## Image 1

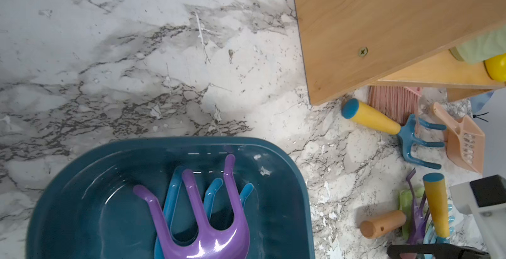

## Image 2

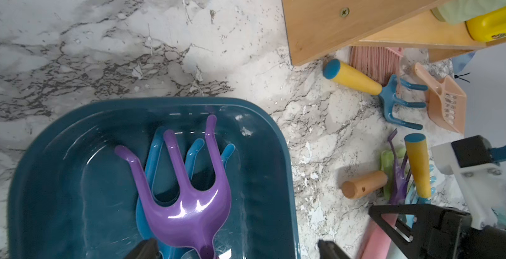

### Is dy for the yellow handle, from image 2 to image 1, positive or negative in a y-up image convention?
negative

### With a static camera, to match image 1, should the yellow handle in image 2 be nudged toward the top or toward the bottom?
toward the bottom

